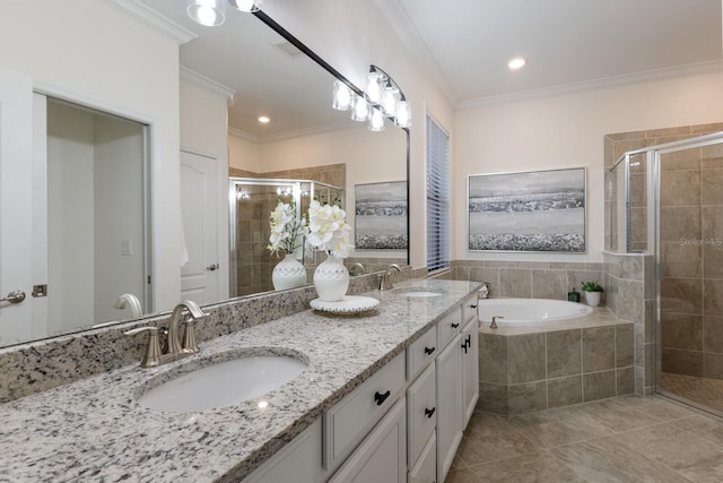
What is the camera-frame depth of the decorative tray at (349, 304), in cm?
140.6
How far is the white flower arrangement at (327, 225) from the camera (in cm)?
150.0
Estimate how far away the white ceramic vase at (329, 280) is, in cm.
145.9
